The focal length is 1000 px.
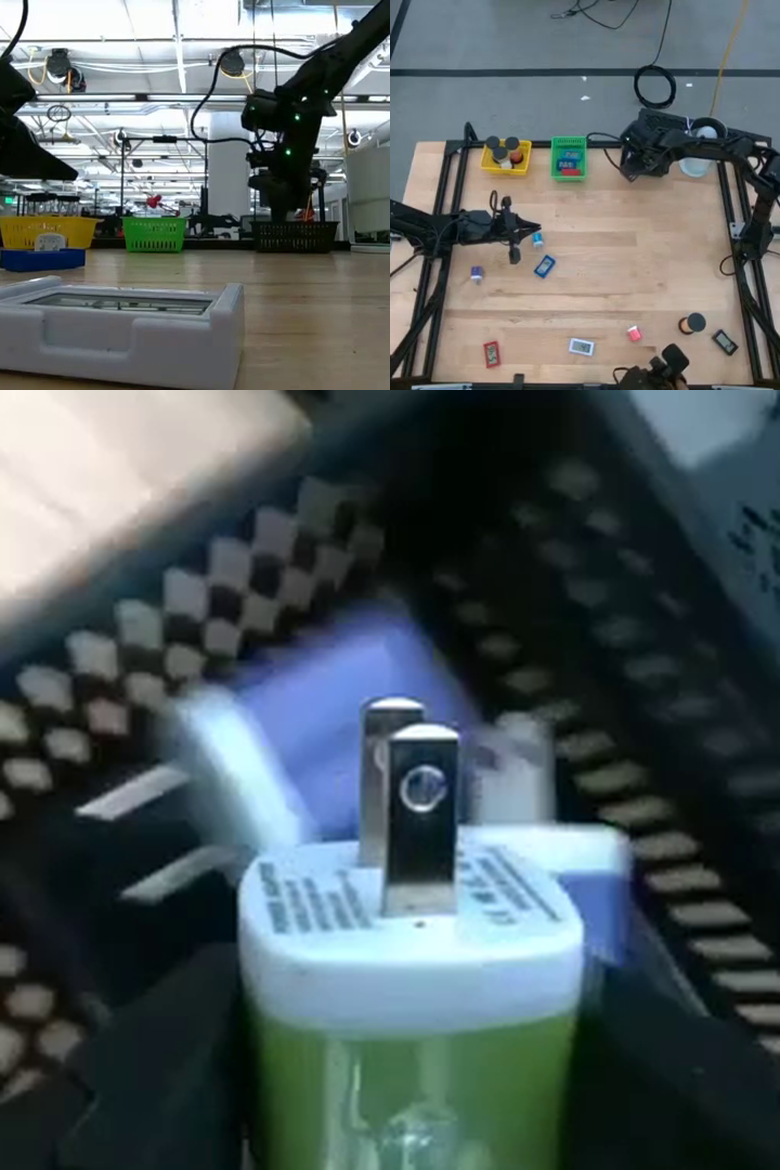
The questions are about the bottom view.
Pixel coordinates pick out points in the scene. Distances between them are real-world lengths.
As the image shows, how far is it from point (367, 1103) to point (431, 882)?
0.064 feet

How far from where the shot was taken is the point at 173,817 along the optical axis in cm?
12.8

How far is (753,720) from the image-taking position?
0.433 ft

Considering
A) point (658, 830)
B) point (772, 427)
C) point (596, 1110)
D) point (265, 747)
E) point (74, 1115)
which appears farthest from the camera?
point (772, 427)

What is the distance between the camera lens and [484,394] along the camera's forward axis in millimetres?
123

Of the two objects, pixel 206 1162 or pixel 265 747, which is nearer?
pixel 206 1162

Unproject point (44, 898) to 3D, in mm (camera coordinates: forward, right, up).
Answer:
(126, -45, -15)

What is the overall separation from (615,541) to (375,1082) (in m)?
0.08

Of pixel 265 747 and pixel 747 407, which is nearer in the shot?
pixel 265 747

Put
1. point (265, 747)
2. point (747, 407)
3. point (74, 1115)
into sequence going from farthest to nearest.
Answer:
point (747, 407) > point (265, 747) > point (74, 1115)

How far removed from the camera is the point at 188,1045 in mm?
78

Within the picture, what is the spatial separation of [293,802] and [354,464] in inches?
1.59

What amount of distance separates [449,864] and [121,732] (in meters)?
0.05

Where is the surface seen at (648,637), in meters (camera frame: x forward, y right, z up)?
(0.135, 0.033, 0.018)

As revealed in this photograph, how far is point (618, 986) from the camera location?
3.76 inches

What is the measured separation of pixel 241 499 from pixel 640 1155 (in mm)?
75

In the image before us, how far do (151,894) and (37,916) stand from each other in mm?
15

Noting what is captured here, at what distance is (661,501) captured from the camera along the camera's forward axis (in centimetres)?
12.4

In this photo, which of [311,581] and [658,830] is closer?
[311,581]

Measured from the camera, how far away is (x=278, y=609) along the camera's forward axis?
0.13 metres

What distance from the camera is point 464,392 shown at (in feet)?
0.40

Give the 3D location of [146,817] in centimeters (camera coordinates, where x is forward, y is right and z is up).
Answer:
(12.8, -3.2, -0.5)

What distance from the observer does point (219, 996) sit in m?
0.09
